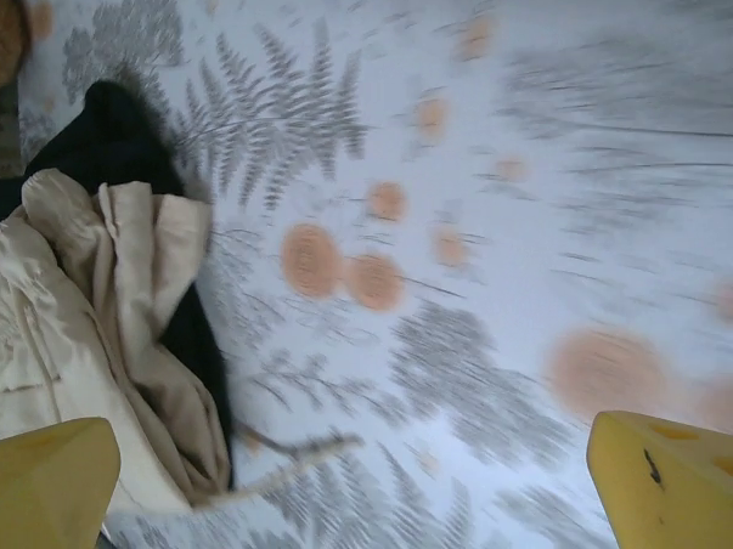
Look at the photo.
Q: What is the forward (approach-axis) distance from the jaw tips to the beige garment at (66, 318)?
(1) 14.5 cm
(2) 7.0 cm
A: 1
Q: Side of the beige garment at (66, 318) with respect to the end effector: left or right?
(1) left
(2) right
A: 1
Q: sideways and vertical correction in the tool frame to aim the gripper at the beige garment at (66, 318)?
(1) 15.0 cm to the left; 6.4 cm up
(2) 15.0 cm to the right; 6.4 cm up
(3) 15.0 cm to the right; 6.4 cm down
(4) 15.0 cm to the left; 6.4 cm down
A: 4
